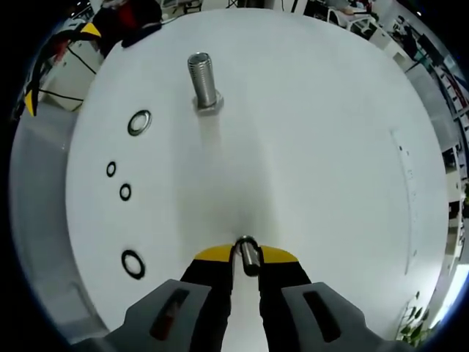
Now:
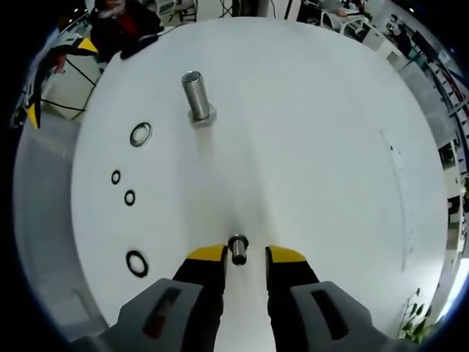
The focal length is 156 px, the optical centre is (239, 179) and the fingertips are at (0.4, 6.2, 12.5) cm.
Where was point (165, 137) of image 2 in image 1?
[166, 126]
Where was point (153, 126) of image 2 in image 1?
[153, 114]
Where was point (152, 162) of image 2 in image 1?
[151, 153]
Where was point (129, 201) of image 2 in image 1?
[124, 195]
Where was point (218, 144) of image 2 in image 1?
[224, 134]
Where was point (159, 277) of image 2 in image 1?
[165, 278]
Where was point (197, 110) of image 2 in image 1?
[203, 96]
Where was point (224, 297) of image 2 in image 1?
[232, 298]
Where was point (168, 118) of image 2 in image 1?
[170, 105]
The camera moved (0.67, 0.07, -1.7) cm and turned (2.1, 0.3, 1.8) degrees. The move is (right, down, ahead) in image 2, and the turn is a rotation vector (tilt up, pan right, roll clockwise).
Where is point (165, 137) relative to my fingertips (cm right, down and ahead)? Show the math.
In image 1: (166, 126)
Lens distortion: too large to triangulate
Estimated depth ≈ 16.9 cm
Right of the camera ≈ -9.0 cm
Down from the camera ≈ -5.1 cm
From the fingertips = (right, down, depth) − fingertips = (-9.0, -5.1, 16.9) − (0.4, 6.2, 12.5) = (-9.4, -11.3, 4.4) cm
Would the fingertips close on that exact spot? no
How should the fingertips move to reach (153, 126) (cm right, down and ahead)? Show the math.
In image 1: (153, 114)
Lens distortion: too large to triangulate
Estimated depth ≈ 17.2 cm
Right of the camera ≈ -11.2 cm
Down from the camera ≈ -6.9 cm
From the fingertips = (right, down, depth) − fingertips = (-11.2, -6.9, 17.2) − (0.4, 6.2, 12.5) = (-11.6, -13.1, 4.7) cm
Would the fingertips close on that exact spot? no
